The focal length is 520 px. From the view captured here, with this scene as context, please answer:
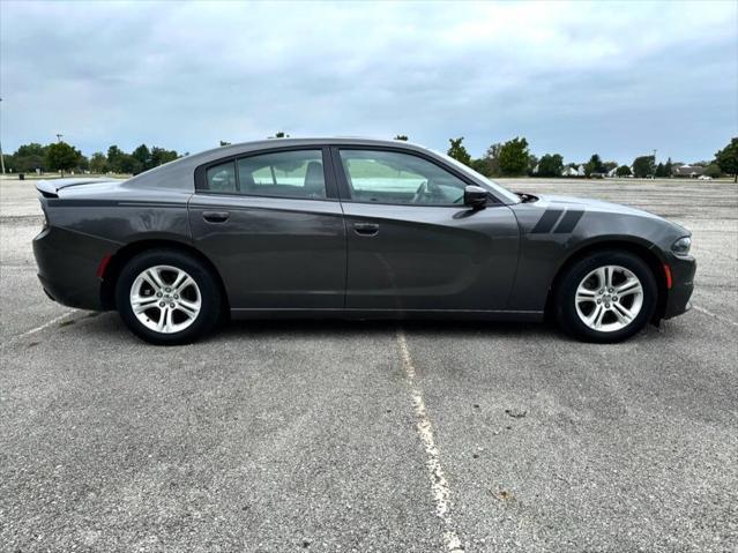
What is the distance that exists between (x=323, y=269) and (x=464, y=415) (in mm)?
1488

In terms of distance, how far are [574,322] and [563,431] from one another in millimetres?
1408

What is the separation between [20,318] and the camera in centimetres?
454

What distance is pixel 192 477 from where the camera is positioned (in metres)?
2.22

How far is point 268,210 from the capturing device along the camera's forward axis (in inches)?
145

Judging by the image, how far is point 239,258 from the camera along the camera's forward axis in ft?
12.3

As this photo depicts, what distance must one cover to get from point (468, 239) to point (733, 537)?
227cm

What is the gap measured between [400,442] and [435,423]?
0.28 metres

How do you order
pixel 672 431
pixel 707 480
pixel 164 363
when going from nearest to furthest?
pixel 707 480, pixel 672 431, pixel 164 363

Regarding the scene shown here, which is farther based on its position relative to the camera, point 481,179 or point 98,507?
point 481,179

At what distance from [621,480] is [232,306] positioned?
2714 mm

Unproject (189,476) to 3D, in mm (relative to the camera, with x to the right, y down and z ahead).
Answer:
(-762, 851, 2234)

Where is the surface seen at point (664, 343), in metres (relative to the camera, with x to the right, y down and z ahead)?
(2.21, 0.50, 3.93)

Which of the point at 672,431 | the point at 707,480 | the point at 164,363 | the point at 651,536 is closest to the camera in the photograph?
the point at 651,536

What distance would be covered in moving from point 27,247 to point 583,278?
27.0ft

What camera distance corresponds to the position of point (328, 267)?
3734 millimetres

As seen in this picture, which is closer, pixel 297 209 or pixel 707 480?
pixel 707 480

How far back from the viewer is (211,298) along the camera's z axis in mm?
3783

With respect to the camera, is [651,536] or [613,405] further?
[613,405]

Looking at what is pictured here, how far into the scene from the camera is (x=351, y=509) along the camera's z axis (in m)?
2.02

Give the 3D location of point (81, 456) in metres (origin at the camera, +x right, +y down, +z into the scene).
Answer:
(-1.30, 0.82, 2.38)

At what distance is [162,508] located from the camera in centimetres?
202

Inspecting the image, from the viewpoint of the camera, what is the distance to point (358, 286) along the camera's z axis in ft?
12.4
